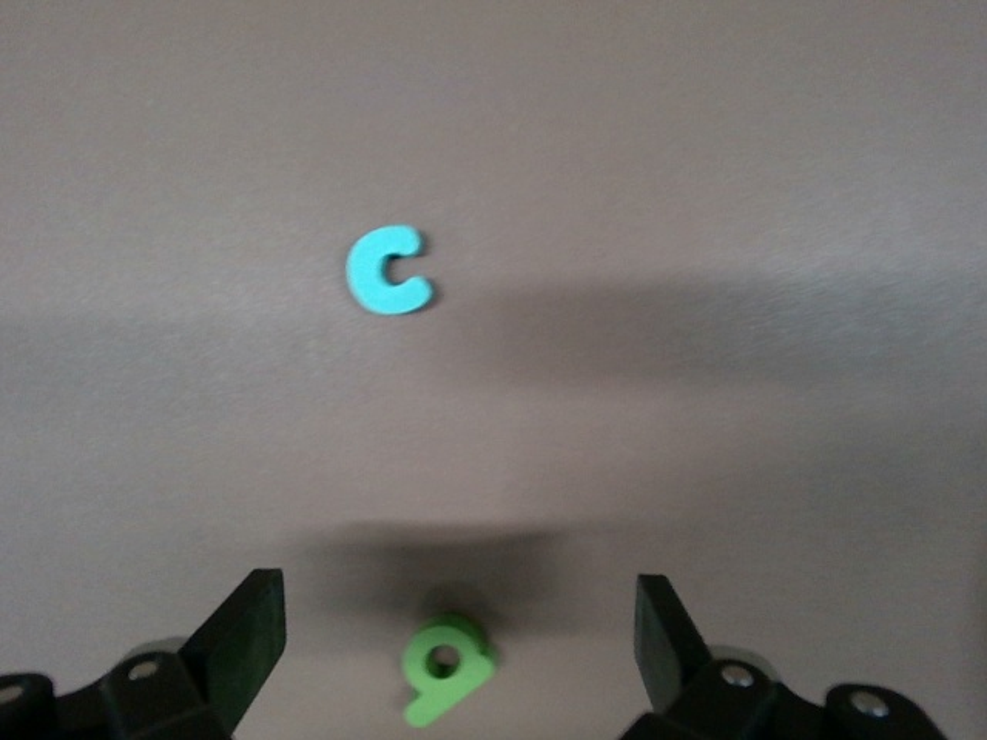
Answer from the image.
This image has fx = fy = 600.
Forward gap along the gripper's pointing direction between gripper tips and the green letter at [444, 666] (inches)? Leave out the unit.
0.8
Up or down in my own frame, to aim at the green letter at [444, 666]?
down
